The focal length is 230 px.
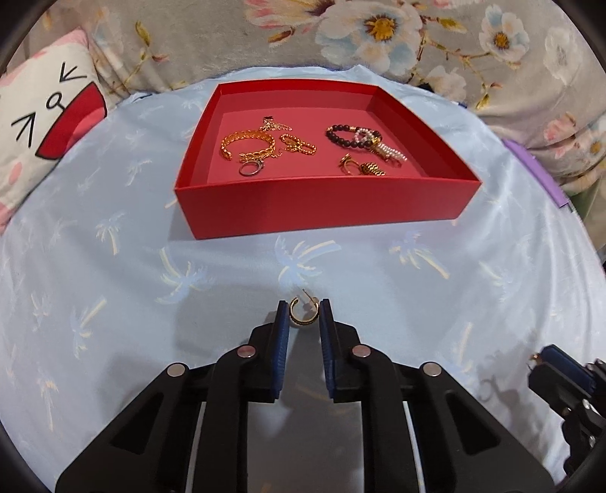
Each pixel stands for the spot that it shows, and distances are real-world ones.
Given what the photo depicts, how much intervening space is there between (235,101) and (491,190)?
0.380m

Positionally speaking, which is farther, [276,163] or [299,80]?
[299,80]

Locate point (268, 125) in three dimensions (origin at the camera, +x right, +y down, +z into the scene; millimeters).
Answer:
(-43, -150, 261)

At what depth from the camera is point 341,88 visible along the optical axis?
0.935 feet

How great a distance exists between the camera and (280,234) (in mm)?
166

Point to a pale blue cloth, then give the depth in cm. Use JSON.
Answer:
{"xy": [114, 273], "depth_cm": 13.2}

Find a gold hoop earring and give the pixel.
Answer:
(302, 313)

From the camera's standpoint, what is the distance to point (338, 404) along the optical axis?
101 millimetres

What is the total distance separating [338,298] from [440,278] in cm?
8.4

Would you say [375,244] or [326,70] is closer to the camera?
[375,244]

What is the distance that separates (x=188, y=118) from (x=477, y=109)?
64.6 cm

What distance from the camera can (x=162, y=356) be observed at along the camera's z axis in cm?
10.6

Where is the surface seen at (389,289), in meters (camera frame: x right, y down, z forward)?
(0.057, 0.029, 0.146)

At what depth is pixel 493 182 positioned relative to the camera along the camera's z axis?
253 mm

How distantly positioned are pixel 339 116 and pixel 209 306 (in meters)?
0.295

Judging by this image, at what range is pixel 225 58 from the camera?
0.343 metres

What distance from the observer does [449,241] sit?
176 millimetres

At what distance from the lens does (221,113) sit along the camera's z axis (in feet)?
0.867

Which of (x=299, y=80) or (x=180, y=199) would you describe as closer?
(x=180, y=199)
